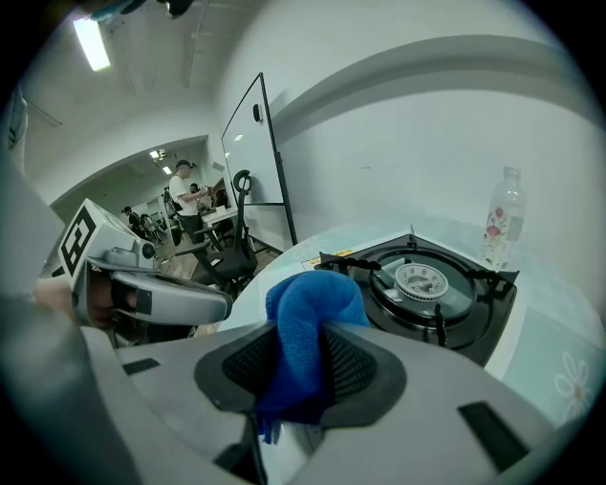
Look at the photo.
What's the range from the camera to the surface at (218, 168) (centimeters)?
228 cm.
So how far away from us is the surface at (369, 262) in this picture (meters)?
0.17 m.
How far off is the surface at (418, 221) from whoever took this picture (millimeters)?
511 mm.
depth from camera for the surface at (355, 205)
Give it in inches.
35 in.
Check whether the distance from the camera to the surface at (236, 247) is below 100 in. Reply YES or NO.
YES.
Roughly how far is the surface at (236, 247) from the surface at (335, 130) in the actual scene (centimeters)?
103 cm.
